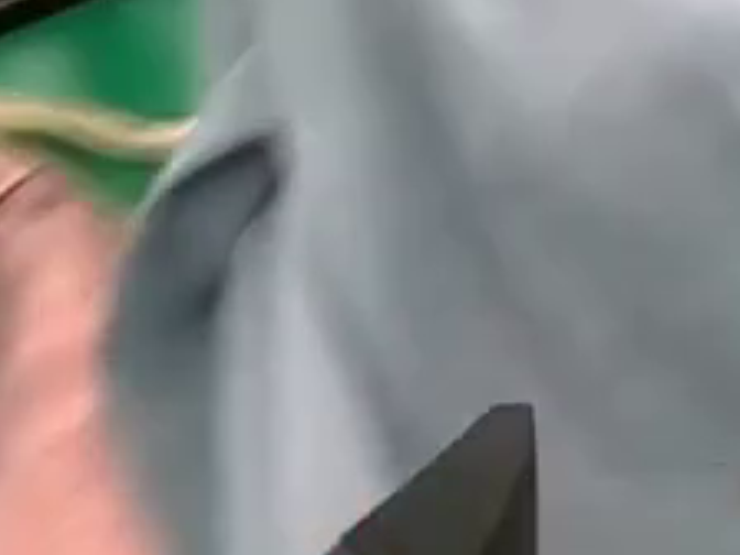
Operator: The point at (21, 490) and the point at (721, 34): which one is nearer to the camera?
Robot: The point at (721, 34).
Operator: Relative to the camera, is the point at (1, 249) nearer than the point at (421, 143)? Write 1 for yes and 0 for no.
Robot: 0
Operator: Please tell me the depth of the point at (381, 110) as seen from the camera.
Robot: About 323 millimetres.
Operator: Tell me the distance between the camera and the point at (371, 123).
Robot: About 323 millimetres.
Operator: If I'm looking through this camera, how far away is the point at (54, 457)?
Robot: About 370 millimetres.
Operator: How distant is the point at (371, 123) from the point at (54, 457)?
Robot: About 152 millimetres.
